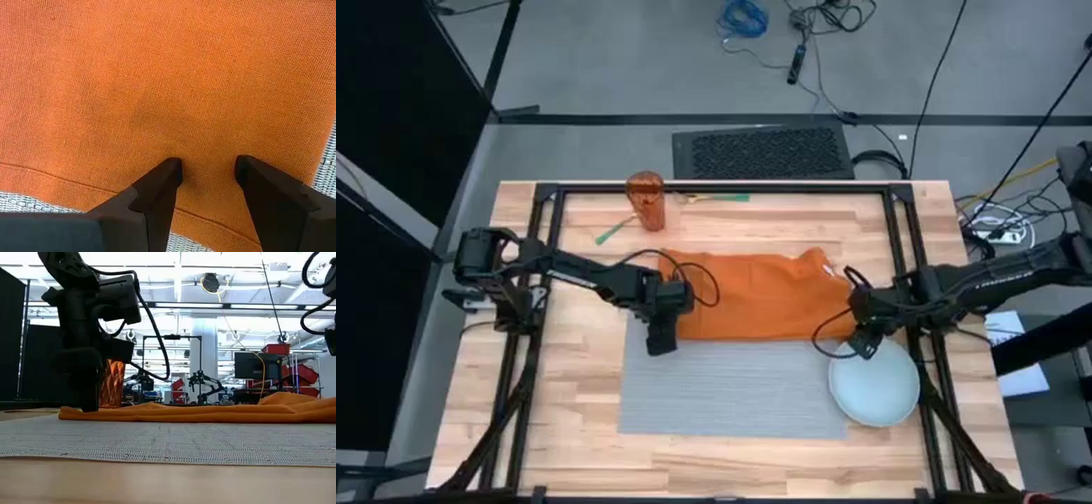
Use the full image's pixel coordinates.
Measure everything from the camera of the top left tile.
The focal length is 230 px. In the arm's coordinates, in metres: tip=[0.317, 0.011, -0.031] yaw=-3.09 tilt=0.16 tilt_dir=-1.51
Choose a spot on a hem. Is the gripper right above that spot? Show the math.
Hem: at (68, 178)
Where the gripper would land: (210, 167)
Error right in the picture ≈ -0.073 m
Error up in the picture ≈ -0.007 m
Picture right, in the arm's axes = (cos(yaw), sin(yaw)) = (cos(-3.09), sin(-3.09)) = (-0.999, -0.052)
Picture up, in the arm's axes = (-sin(yaw), cos(yaw)) = (0.052, -0.999)
Move = error right × picture right + error up × picture up = -0.073 × (-0.999, -0.052) + (-0.007) × (0.052, -0.999) = (0.073, 0.011) m
Goal = tip + move = (0.317, 0.011) + (0.073, 0.011) = (0.390, 0.022) m
Distance to move = √(0.073² + 0.011²) = 0.074 m
Lined up (within 0.02 m)? 0.074 ≥ 0.02, so no
